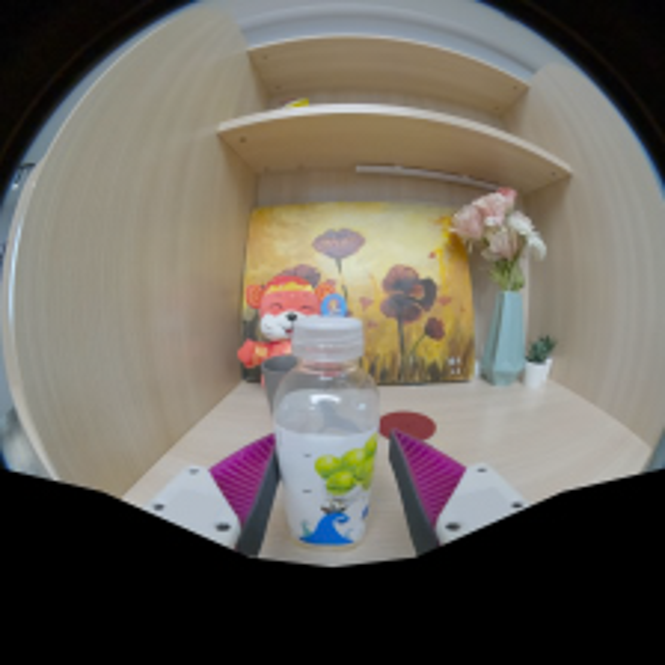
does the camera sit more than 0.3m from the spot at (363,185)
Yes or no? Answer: Yes
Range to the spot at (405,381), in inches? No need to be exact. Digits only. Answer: 20
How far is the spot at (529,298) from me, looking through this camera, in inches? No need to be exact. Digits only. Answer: 22
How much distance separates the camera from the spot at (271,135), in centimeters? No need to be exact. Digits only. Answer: 37
